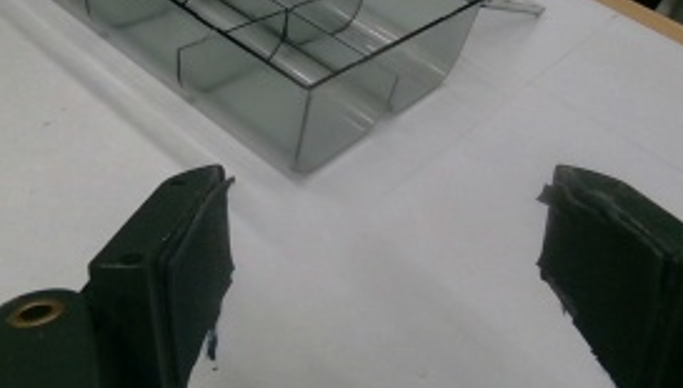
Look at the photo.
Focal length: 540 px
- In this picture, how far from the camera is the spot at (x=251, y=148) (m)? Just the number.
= 0.209
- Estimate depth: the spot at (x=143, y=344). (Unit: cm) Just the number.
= 6.8
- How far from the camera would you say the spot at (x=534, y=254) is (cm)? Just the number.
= 20.4
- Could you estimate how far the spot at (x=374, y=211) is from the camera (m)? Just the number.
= 0.201
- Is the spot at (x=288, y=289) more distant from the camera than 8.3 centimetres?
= Yes
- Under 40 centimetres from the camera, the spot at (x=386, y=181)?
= Yes
